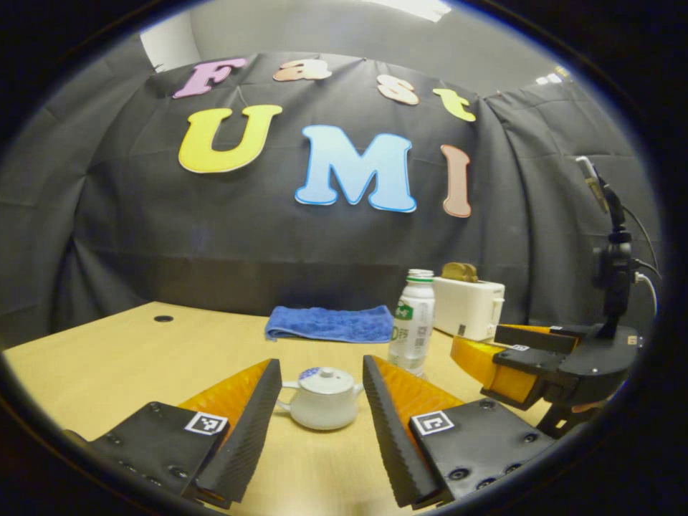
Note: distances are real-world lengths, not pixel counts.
I want to know how far point (160,252) is from point (442,222). Roughly is fine. Reply in plain English. Answer: roughly 0.98 m
Point (312,113) — depth? Roughly is fine. Reply in plain English. Answer: Around 0.70 m.
What's the depth of point (160,252) in this frame? Roughly is fine. Reply in plain English. Answer: 0.56 m.
